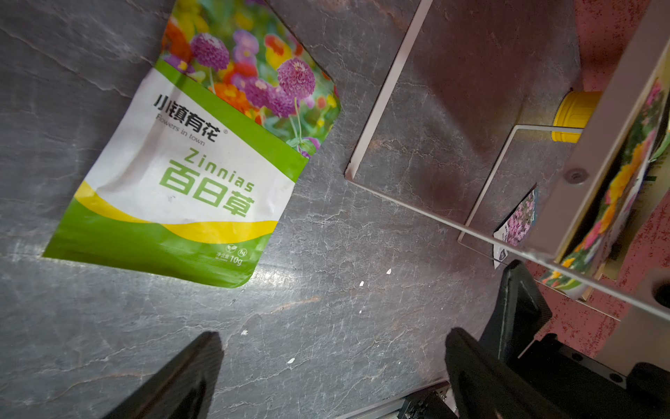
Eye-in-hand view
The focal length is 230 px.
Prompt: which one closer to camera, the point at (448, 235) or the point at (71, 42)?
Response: The point at (71, 42).

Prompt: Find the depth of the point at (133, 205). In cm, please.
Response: ~14.2 centimeters.

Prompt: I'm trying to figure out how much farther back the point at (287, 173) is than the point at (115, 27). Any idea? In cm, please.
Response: ~6.9 centimeters.

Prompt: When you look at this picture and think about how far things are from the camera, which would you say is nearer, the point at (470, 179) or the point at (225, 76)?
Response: The point at (225, 76).

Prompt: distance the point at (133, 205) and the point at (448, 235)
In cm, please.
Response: ~39.2 centimeters.

